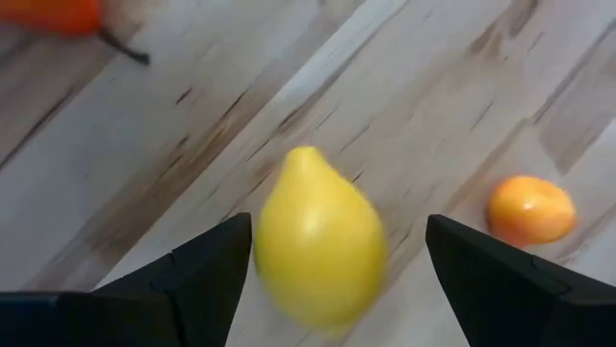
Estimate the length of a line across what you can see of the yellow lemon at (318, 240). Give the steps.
Physical size ≈ 4.2 cm
Endpoints: (268, 292), (363, 195)
Size in pixels = √((363 − 268)² + (292 − 195)²) = 136 px
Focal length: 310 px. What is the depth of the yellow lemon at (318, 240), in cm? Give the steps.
Depth = focal length × physical size ÷ size in pixels = 310 × 4.2 ÷ 136 = 9.6 cm
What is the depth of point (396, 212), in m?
0.136
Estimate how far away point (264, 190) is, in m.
0.118
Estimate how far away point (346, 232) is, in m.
0.091
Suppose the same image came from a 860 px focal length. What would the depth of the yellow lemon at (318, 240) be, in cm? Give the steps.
Depth = focal length × physical size ÷ size in pixels = 860 × 4.2 ÷ 136 = 26.6 cm
